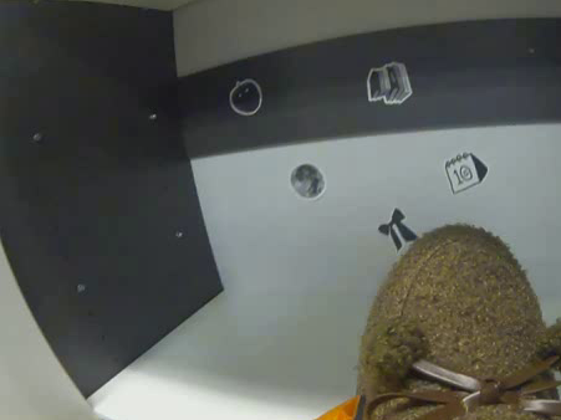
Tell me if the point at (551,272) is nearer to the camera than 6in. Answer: no
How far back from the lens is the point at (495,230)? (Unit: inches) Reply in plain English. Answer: From where the picture was taken, the point at (495,230) is about 14.4in away.
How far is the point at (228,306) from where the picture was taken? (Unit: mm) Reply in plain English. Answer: The estimated depth of the point at (228,306) from the camera is 488mm.
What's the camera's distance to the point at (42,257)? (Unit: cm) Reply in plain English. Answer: Seen from the camera, the point at (42,257) lies at a depth of 30.6cm.
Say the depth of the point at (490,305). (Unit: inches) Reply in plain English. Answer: The camera is separated from the point at (490,305) by 4.9in.
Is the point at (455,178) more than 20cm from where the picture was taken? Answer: yes
